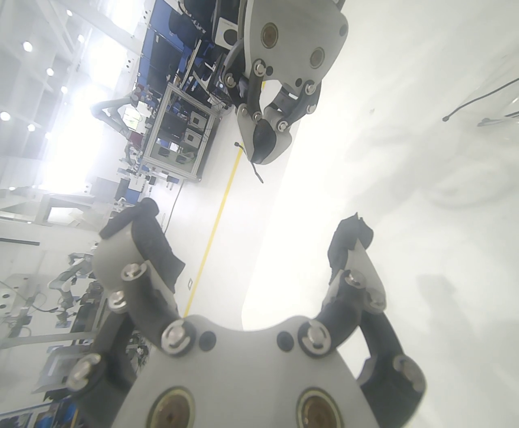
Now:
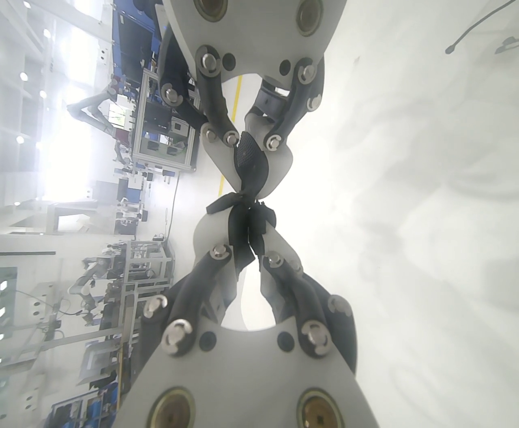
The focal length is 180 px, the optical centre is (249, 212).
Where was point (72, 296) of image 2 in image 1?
[51, 291]
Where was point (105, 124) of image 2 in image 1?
[122, 126]
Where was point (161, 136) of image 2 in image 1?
[172, 144]
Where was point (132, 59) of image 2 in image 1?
[159, 73]
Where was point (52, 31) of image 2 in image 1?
[86, 37]
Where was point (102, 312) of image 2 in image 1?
[76, 313]
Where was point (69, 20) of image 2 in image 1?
[104, 30]
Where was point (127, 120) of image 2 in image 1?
[142, 125]
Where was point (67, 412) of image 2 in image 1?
[13, 425]
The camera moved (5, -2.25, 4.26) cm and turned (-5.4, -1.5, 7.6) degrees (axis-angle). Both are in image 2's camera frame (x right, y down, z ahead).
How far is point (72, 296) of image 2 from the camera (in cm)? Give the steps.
In image 1: (51, 291)
Lens distortion: small
Corrected for the turn = (51, 291) rotated by (5.4, 1.5, -7.6) degrees = (79, 293)
Shift in x = 79 - 72 = 7 px, too small to triangulate
Depth by eye ≈ 320.5 cm
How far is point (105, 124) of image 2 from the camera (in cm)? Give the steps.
In image 1: (122, 126)
Lens distortion: small
Corrected for the turn = (122, 126) rotated by (5.4, 1.5, -7.6) degrees = (112, 124)
Shift in x = 112 - 105 = 7 px, too small to triangulate
Depth by eye ≈ 277.9 cm
